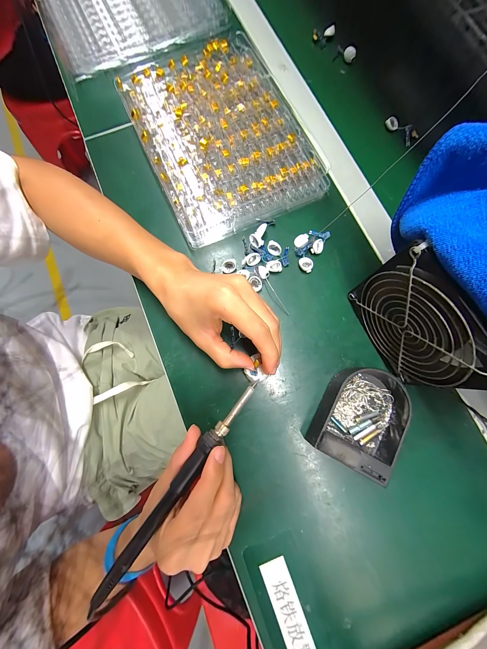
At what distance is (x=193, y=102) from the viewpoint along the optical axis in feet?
1.02

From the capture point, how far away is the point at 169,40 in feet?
1.16

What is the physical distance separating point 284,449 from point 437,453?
165 mm

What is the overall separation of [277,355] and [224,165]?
25.8 cm

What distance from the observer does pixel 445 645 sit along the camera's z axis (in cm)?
19.9

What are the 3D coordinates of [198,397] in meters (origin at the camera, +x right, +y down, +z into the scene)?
(-0.051, 0.083, 0.260)

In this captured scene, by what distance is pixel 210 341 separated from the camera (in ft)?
0.71

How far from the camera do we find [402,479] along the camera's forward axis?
24.2 centimetres

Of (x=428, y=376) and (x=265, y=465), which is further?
(x=265, y=465)

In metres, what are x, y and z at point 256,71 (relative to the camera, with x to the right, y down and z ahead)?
(0.019, -0.350, 0.318)

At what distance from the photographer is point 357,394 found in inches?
9.71

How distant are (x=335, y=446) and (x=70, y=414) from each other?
1.183 feet

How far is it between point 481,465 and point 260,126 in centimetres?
47.7

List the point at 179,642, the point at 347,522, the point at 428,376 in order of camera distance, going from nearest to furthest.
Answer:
the point at 428,376
the point at 347,522
the point at 179,642

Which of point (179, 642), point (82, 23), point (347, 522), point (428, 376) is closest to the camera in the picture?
point (428, 376)

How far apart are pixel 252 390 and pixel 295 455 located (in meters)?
0.09

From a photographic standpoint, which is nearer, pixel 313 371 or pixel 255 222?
pixel 313 371

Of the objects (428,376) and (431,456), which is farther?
(431,456)

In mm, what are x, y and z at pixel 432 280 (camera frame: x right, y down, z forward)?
(140, -33, 170)

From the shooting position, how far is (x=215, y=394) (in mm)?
261

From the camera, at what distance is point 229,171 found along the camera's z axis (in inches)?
11.62

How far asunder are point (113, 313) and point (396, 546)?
64.9 centimetres

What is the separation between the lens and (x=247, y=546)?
9.08 inches
